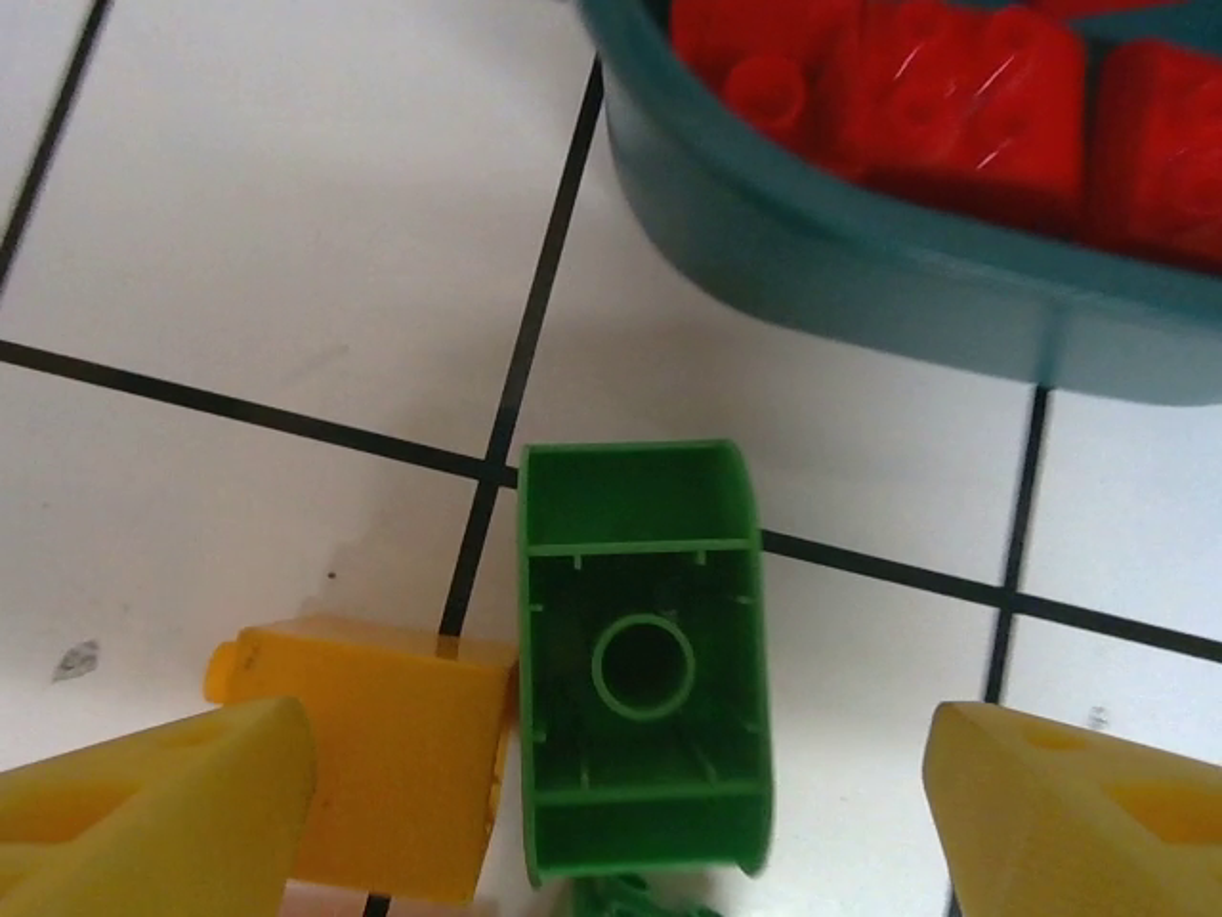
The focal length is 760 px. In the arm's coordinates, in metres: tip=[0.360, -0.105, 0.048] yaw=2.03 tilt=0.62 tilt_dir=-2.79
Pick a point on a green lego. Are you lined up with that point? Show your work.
Green lego: at (648, 660)
Where the gripper would land if lowered straight down: (615, 730)
Offset right in the image ≈ 0.005 m
Offset up in the image ≈ 0.009 m
Image right, in the arm's axes = (cos(yaw), sin(yaw)) = (cos(2.03), sin(2.03)) = (-0.443, 0.896)
Image up, in the arm's axes = (-sin(yaw), cos(yaw)) = (-0.896, -0.443)
Move = offset right × image right + offset up × image up = 0.005 × (-0.443, 0.896) + 0.009 × (-0.896, -0.443) = (-0.010, 0.000) m
New position = tip + move = (0.360, -0.105) + (-0.010, 0.000) = (0.350, -0.105) m
Length of the move = √((-0.010)² + 0.000²) = 0.010 m
Lined up (within 0.02 m)? 0.010 < 0.02, so yes
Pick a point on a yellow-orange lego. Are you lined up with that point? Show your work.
Yellow-orange lego: at (392, 755)
Where the gripper would land if lowered straight down: (615, 730)
Offset right in the image ≈ -0.030 m
Offset up in the image ≈ -0.003 m
Image right, in the arm's axes = (cos(yaw), sin(yaw)) = (cos(2.03), sin(2.03)) = (-0.443, 0.896)
Image up, in the arm's axes = (-sin(yaw), cos(yaw)) = (-0.896, -0.443)
Move = offset right × image right + offset up × image up = -0.030 × (-0.443, 0.896) + (-0.003) × (-0.896, -0.443) = (0.016, -0.026) m
New position = tip + move = (0.360, -0.105) + (0.016, -0.026) = (0.376, -0.131) m
Length of the move = √(0.016² + (-0.026)²) = 0.031 m
Lined up (within 0.02 m)? 0.031 ≥ 0.02, so no
